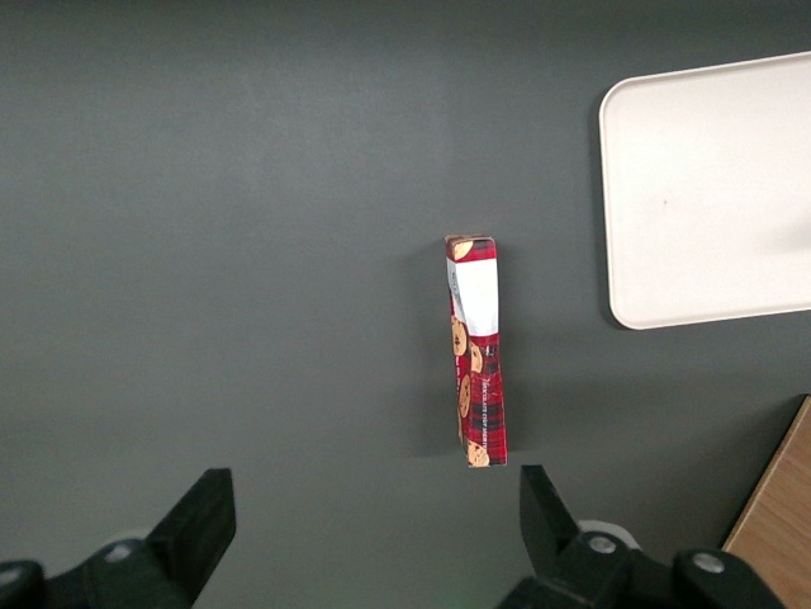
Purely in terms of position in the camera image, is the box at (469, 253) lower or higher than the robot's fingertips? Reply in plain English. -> The box at (469, 253) is higher in the camera image.
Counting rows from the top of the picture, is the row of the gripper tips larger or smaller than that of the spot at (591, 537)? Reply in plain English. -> The row number is smaller for the gripper tips.
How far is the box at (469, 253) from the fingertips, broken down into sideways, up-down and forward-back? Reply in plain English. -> I can touch the box at (469, 253) with my fingertips by moving 71 mm to the right, 56 mm up and 315 mm forward.
